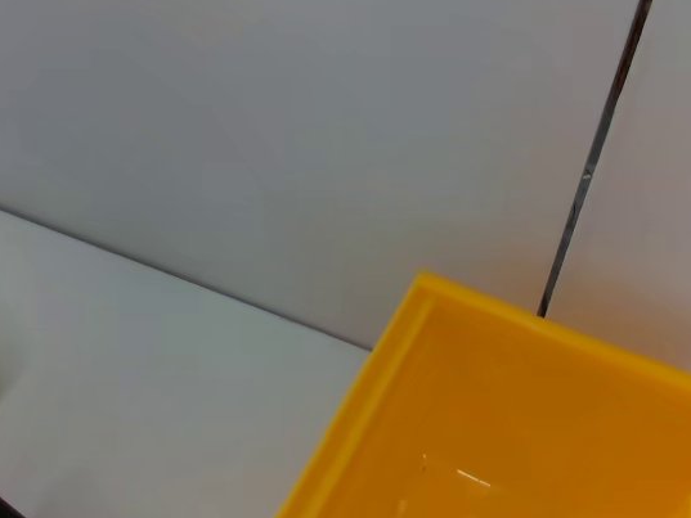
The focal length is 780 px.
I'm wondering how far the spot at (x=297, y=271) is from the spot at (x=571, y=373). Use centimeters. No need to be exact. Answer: 16 cm
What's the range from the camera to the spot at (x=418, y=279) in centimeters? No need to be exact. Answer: 30 cm
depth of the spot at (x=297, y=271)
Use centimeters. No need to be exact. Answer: 40 cm
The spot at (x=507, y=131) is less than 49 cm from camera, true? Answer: Yes
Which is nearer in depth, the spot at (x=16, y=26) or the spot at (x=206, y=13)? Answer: The spot at (x=206, y=13)
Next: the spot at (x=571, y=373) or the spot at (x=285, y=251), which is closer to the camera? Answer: The spot at (x=571, y=373)
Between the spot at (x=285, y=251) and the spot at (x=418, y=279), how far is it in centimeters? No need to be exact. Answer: 11 cm
